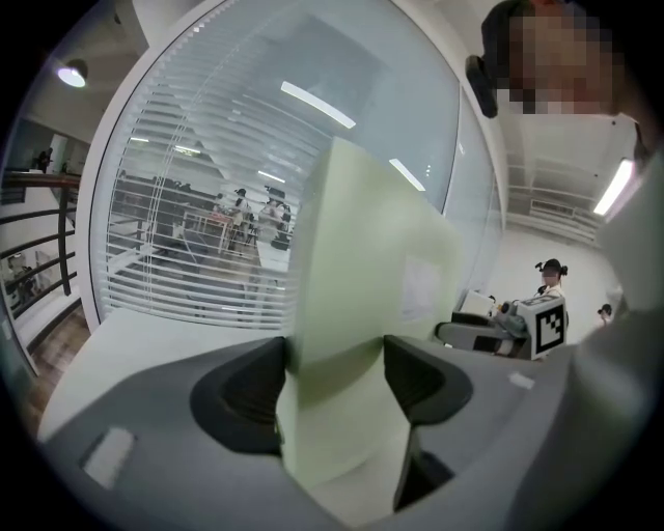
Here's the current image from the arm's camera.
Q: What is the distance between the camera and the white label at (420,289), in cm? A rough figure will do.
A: 11 cm from the camera.
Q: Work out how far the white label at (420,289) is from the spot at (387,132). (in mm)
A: roughly 515 mm
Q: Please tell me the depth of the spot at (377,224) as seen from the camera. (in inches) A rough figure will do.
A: Maybe 3 in.
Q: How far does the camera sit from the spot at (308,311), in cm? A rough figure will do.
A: Maybe 7 cm.
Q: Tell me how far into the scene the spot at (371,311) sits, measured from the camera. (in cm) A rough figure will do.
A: It's roughly 9 cm from the lens.
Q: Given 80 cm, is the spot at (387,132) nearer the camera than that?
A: Yep
